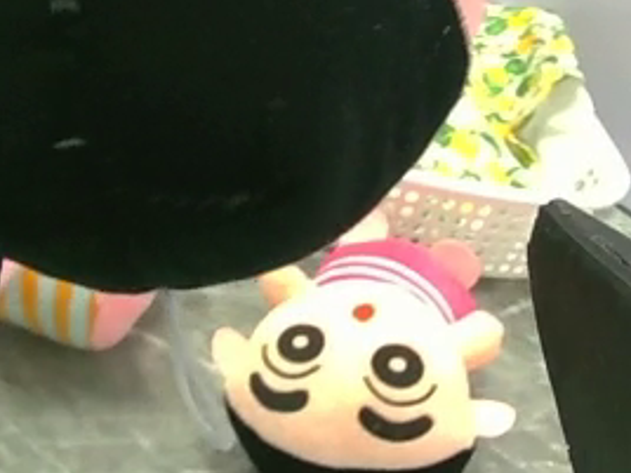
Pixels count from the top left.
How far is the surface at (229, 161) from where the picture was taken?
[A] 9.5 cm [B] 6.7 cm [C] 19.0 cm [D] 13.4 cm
[D] 13.4 cm
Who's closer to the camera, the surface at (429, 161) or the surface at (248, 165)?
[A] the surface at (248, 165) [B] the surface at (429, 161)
[A] the surface at (248, 165)
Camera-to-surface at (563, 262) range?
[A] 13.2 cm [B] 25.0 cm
[A] 13.2 cm
